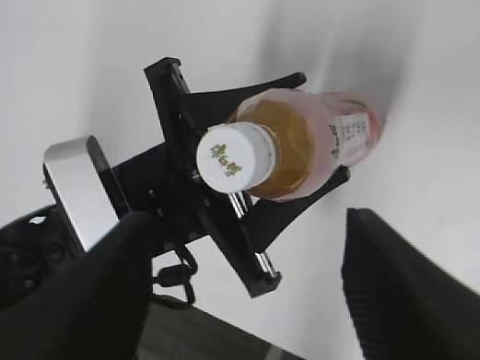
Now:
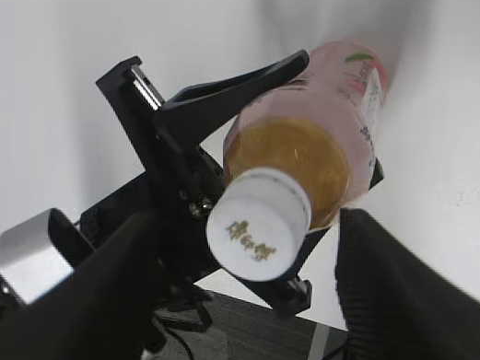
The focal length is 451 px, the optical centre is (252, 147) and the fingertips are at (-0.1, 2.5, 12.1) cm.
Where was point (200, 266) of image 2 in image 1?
[191, 227]
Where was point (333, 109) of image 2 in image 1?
[314, 108]
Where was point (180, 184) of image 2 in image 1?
[188, 157]
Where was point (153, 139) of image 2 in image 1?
[176, 118]
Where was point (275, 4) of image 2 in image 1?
[279, 44]
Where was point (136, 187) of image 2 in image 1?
[155, 154]
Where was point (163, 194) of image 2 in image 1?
[174, 162]
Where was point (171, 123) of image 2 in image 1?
[193, 106]
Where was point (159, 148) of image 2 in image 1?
[178, 127]
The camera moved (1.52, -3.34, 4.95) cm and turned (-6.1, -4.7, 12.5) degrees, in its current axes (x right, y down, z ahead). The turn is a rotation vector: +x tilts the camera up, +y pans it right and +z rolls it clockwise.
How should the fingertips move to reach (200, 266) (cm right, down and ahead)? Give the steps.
Same point in image 1: (191, 227)
Lens distortion: small
With the camera's turn undone = (191, 227) rotated by (6.1, 4.7, -12.5) degrees = (242, 185)
Parallax in y = 185 - 266 = -81 px
Pixels from centre = 185 - 147 = 38 px
Depth = (focal length × move down - pixels from centre × move ahead) / parallax = (451 × (-3.34) - 38 × 4.95) / (-81) = (-1506.34 - 188.1) / (-81) = -1694.44 / (-81) = 20.9 cm
Right of the camera = (x - centre x) × depth / focal length = (200 - 252) × 20.9 / 451 = -2.4 cm
Down from the camera = (y - centre y) × depth / focal length = (266 - 147) × 20.9 / 451 = 5.5 cm
Offset = (right, down, depth) - fingertips = (-2.4, 5.5, 20.9) - (-0.1, 2.5, 12.1) = (-2.3, 3.0, 8.8) cm
Would the fingertips close on that exact spot? no
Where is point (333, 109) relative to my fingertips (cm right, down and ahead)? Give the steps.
Same point in image 1: (314, 108)
Lens distortion: small
With the camera's turn undone = (314, 108) rotated by (6.1, 4.7, -12.5) degrees = (338, 41)
Parallax in y = 41 - 109 = -68 px
Pixels from centre = 41 - 147 = -106 px
Depth = (focal length × move down - pixels from centre × move ahead) / parallax = (451 × (-3.34) - (-106) × 4.95) / (-68) = (-1506.34 - (-524.7)) / (-68) = -981.64 / (-68) = 14.4 cm
Right of the camera = (x - centre x) × depth / focal length = (333 - 252) × 14.4 / 451 = 2.6 cm
Down from the camera = (y - centre y) × depth / focal length = (109 - 147) × 14.4 / 451 = -1.2 cm
Offset = (right, down, depth) - fingertips = (2.6, -1.2, 14.4) - (-0.1, 2.5, 12.1) = (2.7, -3.7, 2.3) cm
Would the fingertips close on that exact spot? no
